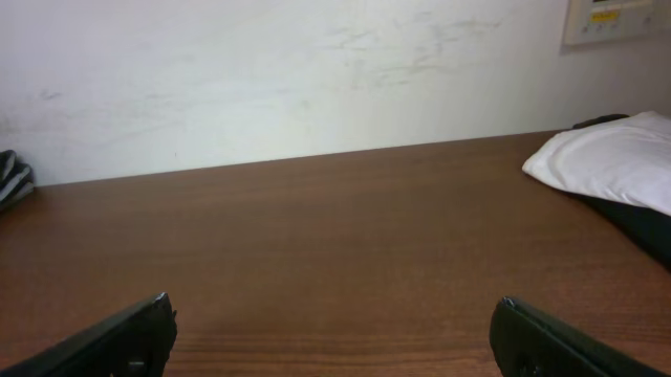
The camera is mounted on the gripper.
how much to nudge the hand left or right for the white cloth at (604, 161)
Right by 12.6 in
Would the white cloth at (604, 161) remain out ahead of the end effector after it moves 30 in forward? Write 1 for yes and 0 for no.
0
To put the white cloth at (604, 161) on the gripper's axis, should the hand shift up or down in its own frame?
Down
